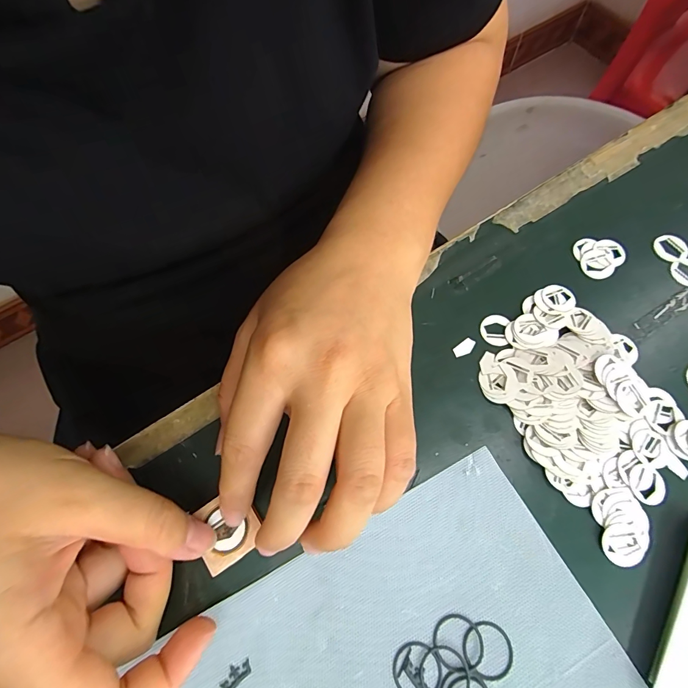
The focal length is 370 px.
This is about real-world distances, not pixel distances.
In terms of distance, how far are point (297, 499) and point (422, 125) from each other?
0.212 meters

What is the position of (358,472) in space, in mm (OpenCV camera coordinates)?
(5, 46, 133)

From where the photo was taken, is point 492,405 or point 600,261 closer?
point 492,405

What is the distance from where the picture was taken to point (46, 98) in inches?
5.88

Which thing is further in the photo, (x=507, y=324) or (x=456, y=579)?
(x=507, y=324)

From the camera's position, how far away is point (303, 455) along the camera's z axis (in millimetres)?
133

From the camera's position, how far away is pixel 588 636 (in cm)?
16.0

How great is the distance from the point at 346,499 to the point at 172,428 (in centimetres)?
11.3

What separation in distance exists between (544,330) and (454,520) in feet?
0.362

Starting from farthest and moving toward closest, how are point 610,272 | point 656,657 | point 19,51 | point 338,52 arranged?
point 610,272, point 338,52, point 656,657, point 19,51

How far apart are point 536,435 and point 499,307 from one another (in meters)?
0.072

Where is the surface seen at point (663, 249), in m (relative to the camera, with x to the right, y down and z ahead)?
(0.189, -0.056, 0.221)

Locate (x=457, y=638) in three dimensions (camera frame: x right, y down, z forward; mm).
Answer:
(49, 127, 161)

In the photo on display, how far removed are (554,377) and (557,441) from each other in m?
0.032

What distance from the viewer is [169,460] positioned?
19.3 cm

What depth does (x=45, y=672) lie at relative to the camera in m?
0.116

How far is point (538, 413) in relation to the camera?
7.35 inches

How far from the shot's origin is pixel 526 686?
0.507ft

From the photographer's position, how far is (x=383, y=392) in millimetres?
154

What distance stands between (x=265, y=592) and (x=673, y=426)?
21.3cm

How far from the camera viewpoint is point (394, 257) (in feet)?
0.614

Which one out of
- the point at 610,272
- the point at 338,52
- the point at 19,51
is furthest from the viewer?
the point at 610,272

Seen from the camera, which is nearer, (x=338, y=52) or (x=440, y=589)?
(x=440, y=589)
